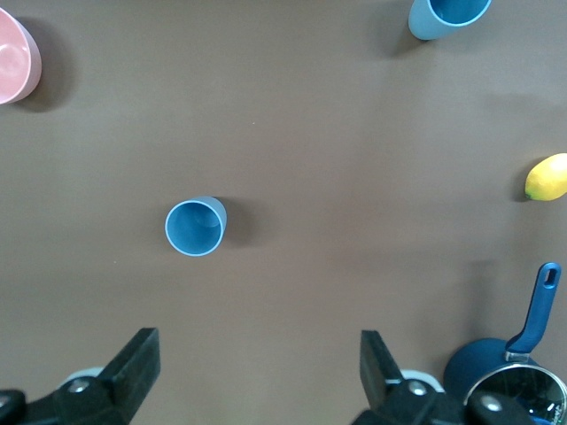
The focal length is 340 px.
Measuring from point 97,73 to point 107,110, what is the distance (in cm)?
5.6

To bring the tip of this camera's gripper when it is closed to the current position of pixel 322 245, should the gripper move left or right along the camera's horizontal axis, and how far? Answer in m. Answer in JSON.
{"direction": "right", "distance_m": 0.073}

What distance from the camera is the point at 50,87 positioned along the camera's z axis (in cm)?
52.9

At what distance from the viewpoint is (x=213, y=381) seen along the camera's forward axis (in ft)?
2.08

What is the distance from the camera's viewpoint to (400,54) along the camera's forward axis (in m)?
0.51

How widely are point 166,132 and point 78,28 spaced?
0.20 metres

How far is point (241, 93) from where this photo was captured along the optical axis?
52.7cm

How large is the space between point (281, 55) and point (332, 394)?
1.956ft

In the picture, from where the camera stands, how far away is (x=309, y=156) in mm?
545

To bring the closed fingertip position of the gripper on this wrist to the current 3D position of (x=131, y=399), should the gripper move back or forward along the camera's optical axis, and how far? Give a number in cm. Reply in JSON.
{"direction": "back", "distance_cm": 4.2}

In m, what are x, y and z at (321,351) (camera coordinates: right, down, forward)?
(0.064, 0.249, 0.617)

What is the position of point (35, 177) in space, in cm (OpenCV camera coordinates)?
(-41.1, -6.0, 55.9)

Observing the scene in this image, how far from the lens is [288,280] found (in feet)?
1.93

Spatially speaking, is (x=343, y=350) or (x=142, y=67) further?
(x=343, y=350)

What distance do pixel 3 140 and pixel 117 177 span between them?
0.618 ft

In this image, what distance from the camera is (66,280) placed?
0.60m

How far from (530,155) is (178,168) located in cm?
56.2

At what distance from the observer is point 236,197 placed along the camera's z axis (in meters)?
0.56

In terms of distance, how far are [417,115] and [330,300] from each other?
33.6cm

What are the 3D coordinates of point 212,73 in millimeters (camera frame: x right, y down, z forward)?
(-112, -214, 522)

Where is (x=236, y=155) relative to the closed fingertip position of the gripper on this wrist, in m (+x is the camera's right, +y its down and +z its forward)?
(-0.067, -0.153, 0.383)

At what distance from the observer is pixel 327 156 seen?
21.46 inches

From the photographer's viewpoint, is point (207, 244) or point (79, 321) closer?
point (207, 244)

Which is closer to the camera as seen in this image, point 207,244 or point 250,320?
point 207,244

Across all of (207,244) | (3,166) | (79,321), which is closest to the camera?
(207,244)

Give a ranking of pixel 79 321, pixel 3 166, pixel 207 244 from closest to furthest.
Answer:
pixel 207 244 < pixel 3 166 < pixel 79 321

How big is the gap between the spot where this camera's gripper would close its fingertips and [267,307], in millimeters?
450
